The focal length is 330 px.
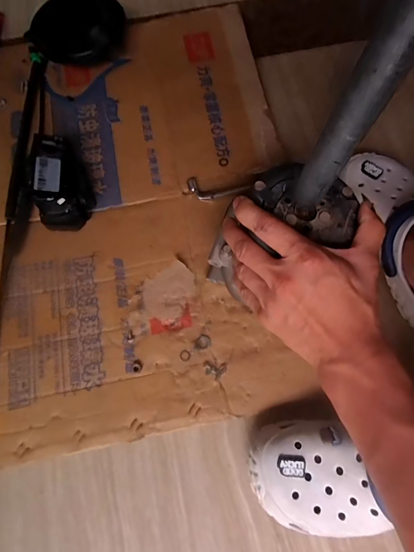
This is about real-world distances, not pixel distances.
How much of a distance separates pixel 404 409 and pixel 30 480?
44.1cm

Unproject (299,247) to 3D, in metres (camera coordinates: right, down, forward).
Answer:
(0.071, -0.022, 0.253)

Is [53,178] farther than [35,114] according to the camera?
No

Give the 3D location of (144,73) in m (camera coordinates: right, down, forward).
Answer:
(-0.109, -0.350, 0.576)

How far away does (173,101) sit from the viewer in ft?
1.85

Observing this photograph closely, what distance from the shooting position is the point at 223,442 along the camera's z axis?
1.405 feet

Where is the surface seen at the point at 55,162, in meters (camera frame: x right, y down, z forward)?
(-0.201, -0.151, 0.441)

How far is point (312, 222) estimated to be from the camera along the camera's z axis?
29.2cm

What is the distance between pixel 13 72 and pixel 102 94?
16.3 centimetres

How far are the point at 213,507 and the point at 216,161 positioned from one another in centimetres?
48.1

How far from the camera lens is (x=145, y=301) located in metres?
0.47

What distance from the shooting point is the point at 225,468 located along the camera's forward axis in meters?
0.42

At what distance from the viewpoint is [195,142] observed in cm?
54.2

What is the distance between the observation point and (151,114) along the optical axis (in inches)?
21.71

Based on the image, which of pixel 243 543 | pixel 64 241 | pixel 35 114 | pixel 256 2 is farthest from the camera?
pixel 256 2

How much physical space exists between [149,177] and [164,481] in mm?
425

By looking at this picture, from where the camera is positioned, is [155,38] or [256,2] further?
[256,2]

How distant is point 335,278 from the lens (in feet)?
0.83

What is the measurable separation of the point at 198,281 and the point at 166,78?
0.37 m

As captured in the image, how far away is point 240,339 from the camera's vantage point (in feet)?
1.49

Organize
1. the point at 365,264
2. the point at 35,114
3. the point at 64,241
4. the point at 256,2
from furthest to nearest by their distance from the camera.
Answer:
the point at 256,2 > the point at 35,114 > the point at 64,241 > the point at 365,264

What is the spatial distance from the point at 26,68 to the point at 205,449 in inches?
26.52

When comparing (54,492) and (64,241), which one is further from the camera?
(64,241)
